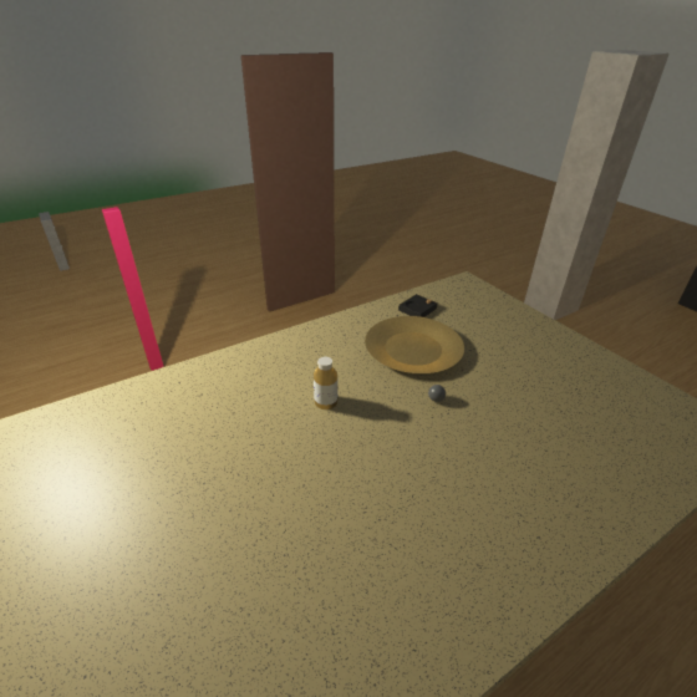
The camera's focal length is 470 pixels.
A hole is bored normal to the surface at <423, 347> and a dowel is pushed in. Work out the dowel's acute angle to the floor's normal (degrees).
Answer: 0
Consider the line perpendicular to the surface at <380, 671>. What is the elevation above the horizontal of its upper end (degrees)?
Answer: 90
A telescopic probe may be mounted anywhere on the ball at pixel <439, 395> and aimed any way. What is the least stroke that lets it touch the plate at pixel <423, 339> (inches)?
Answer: 2.0
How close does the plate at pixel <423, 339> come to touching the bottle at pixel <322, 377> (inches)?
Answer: 5.9
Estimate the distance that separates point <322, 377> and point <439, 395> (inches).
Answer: 10.5
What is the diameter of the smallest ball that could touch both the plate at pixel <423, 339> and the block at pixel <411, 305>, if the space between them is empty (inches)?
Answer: 0.7
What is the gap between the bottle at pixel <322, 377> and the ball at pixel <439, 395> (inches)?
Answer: 8.1
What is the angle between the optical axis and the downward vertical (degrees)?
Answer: 54
